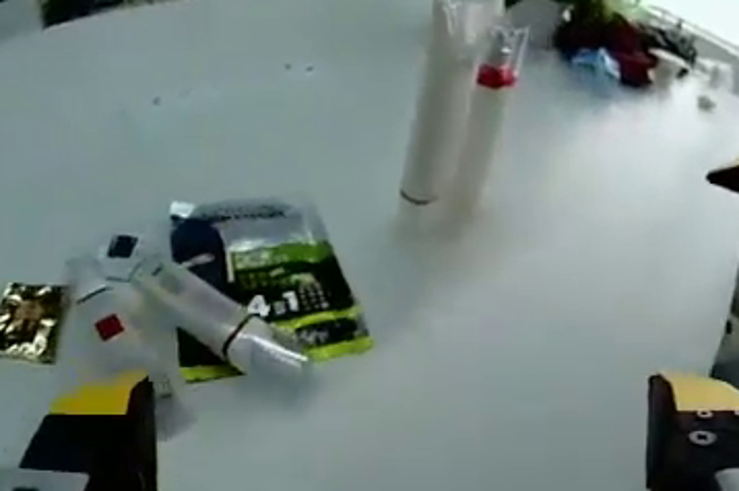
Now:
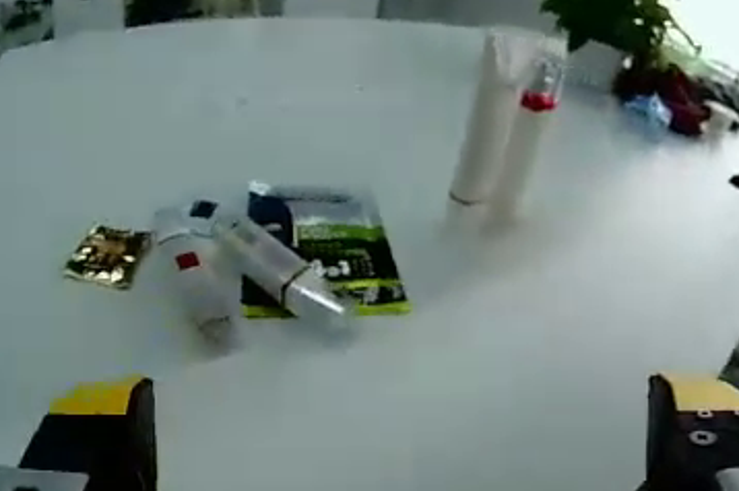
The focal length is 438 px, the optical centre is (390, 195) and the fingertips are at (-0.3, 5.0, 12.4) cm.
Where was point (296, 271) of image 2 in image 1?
[239, 320]
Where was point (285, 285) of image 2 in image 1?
[229, 338]
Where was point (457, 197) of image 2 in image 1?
[409, 196]
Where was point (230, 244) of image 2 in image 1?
[154, 296]
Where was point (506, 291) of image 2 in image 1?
[473, 302]
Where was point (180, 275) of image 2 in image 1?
[104, 345]
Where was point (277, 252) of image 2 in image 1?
[210, 299]
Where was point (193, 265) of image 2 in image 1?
[116, 332]
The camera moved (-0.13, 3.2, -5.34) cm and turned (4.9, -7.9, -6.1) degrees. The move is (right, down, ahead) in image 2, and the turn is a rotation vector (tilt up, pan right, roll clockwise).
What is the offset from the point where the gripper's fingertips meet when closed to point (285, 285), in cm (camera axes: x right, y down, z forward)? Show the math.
In image 1: (229, 338)
Lens distortion: too large to triangulate
Depth ≈ 27.3 cm
Right of the camera ≈ -6.7 cm
Down from the camera ≈ 5.8 cm
From the fingertips = (right, down, depth) - fingertips = (-6.7, 5.8, 27.3) - (-0.3, 5.0, 12.4) = (-6.4, 0.8, 14.9) cm
Is that point where the fingertips would close? no
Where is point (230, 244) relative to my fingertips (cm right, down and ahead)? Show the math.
In image 1: (154, 296)
Lens distortion: too large to triangulate
Depth ≈ 29.3 cm
Right of the camera ≈ -11.3 cm
Down from the camera ≈ 3.4 cm
From the fingertips = (right, down, depth) - fingertips = (-11.3, 3.4, 29.3) - (-0.3, 5.0, 12.4) = (-11.0, -1.6, 16.9) cm
Is that point where the fingertips would close? no
